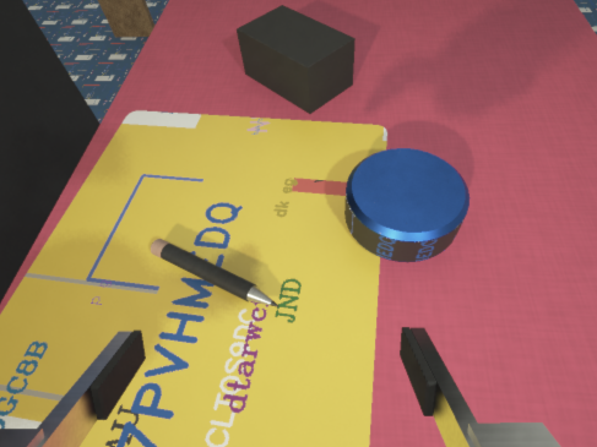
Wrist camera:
Seen from the camera, the spot at pixel column 286, row 109 lies further off than the marker seen at column 210, row 272 by about 116 millimeters.
Seen from the camera, the box seen at column 297, row 56 lies further off than the can seen at column 405, row 205 by about 84 millimeters.
Seen from the camera, the spot at pixel column 560, row 148 lies further off than the spot at pixel column 416, row 180 by about 55 millimeters.
Seen from the camera, the spot at pixel column 45, row 301 lies further off than the spot at pixel column 212, row 391 by about 44 millimeters.
Straight-line distance, the box seen at column 297, row 56 to the can seen at column 405, row 205: 175 millimeters.
